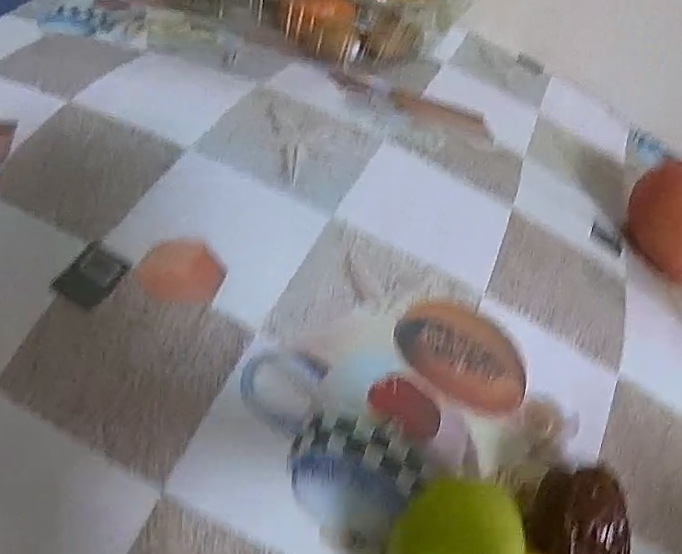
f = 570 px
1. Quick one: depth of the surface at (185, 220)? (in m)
The surface at (185, 220) sits about 0.205 metres away.
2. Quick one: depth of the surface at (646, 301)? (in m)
The surface at (646, 301) sits about 0.249 metres away.
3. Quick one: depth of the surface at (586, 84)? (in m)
The surface at (586, 84) sits about 0.376 metres away.
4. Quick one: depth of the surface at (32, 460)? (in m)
The surface at (32, 460) sits about 0.140 metres away.
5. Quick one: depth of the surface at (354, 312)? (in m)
The surface at (354, 312) sits about 0.199 metres away.
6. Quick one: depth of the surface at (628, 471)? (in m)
The surface at (628, 471) sits about 0.189 metres away.
